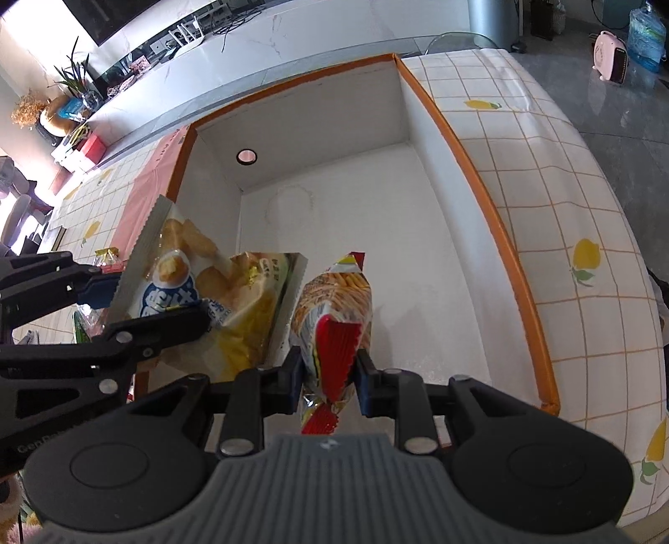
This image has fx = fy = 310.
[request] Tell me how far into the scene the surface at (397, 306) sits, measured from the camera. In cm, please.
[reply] 24.9 centimetres.
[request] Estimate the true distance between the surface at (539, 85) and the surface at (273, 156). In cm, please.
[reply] 39.8 centimetres.
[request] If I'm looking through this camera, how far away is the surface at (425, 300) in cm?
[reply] 24.4 centimetres.
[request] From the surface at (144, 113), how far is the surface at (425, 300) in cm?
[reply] 217.5 centimetres.
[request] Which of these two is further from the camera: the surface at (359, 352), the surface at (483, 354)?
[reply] The surface at (483, 354).
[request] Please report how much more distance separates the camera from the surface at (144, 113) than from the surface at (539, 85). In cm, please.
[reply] 125.8 centimetres.
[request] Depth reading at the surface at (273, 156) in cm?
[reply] 31.8 centimetres.
